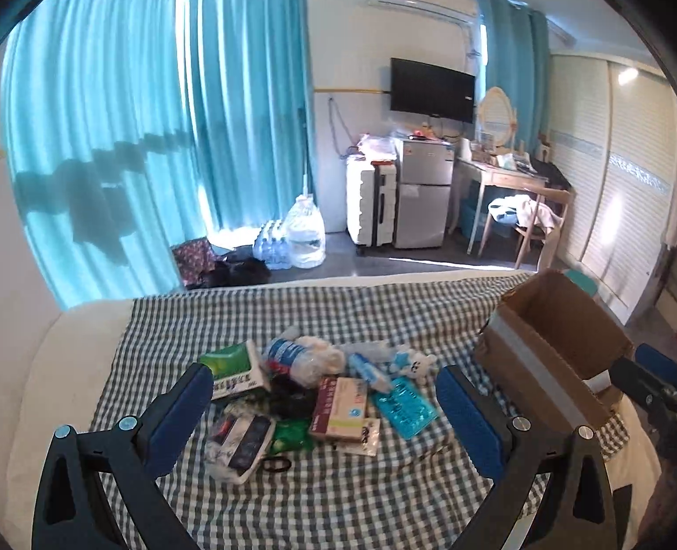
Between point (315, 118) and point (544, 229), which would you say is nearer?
point (544, 229)

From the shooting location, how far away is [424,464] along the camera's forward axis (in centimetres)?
30.6

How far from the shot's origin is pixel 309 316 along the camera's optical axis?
542mm

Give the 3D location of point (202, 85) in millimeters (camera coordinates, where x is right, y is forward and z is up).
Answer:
(-984, 1478, 1442)

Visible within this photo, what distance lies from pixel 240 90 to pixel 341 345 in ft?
6.583

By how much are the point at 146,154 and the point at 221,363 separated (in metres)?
1.476

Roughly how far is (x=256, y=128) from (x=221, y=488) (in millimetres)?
2116

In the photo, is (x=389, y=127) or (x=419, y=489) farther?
(x=389, y=127)

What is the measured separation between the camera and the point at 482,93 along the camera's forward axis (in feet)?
5.389

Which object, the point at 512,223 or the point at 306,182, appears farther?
the point at 306,182

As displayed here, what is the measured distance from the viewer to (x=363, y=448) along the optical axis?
0.335 meters

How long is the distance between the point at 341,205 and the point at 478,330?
69.69 inches

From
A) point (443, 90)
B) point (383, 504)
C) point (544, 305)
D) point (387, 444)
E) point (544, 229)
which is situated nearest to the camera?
point (383, 504)

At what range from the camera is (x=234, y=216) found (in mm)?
2141

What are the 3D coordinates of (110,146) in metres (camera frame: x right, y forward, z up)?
(-0.973, 0.764, 0.583)

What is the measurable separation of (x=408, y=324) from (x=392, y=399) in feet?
0.550

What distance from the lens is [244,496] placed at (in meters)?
0.267

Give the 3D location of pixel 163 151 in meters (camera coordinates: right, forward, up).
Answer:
(-1.084, 1.321, 0.801)

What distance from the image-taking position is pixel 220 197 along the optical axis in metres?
2.020

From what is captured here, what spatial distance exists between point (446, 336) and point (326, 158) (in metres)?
1.775

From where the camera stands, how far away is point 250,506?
0.824 feet

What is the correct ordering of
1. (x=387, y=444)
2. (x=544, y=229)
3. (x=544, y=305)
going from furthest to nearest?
1. (x=544, y=229)
2. (x=544, y=305)
3. (x=387, y=444)

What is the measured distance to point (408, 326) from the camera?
51.6cm
